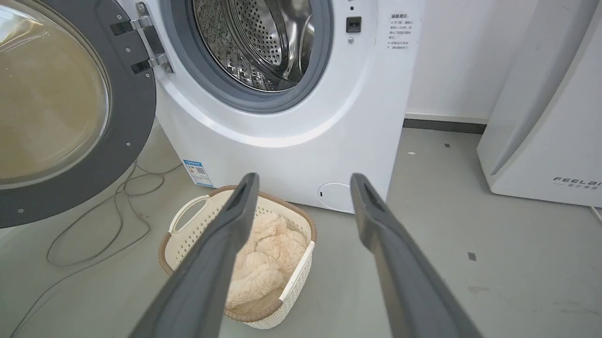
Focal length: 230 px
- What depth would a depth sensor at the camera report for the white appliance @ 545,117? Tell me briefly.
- Roughly 47.4 cm.
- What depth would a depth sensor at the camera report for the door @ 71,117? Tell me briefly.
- Roughly 40.7 cm.
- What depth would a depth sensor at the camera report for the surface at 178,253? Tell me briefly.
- Roughly 50.0 cm.
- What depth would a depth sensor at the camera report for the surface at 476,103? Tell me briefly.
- Roughly 80.6 cm.
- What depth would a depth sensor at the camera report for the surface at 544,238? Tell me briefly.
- Roughly 54.7 cm.
